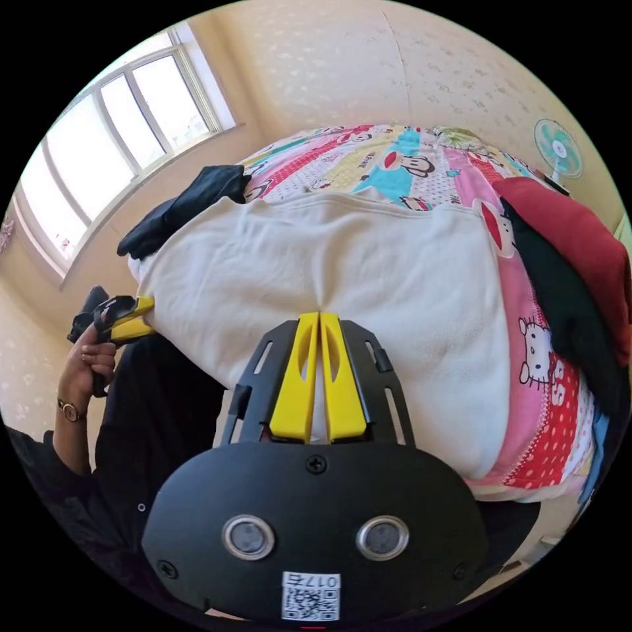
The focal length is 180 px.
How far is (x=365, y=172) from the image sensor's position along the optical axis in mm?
368

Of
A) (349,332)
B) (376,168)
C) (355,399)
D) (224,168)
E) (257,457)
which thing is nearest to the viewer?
(257,457)

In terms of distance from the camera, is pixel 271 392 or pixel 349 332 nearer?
pixel 271 392

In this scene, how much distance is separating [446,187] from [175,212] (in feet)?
2.39

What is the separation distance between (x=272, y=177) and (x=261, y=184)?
0.04 metres

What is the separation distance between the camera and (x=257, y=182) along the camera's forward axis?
1.645ft

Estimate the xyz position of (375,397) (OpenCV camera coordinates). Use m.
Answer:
(0.025, 0.031, 0.069)

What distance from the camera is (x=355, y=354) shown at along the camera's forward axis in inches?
3.47

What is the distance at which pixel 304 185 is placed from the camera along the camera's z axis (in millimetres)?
374

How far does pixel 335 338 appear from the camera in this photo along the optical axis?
0.10 metres

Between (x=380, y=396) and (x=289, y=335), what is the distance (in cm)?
5.6

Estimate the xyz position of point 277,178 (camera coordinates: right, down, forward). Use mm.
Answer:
(-115, -433, 457)

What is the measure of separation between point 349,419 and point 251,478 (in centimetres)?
3.9

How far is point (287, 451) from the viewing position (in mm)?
46

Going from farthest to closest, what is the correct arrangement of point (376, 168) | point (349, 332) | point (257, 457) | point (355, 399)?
1. point (376, 168)
2. point (349, 332)
3. point (355, 399)
4. point (257, 457)

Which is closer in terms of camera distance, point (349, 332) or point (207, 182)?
point (349, 332)

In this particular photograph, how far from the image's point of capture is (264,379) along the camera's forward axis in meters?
0.08

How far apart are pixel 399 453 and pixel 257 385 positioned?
0.196ft

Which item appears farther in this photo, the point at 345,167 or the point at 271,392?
the point at 345,167

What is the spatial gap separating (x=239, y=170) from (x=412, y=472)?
79.4 centimetres

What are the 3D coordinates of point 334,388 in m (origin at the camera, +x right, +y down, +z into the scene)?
(0.008, 0.028, 0.073)

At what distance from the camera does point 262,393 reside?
0.07 metres

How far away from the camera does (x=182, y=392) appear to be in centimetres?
25.8
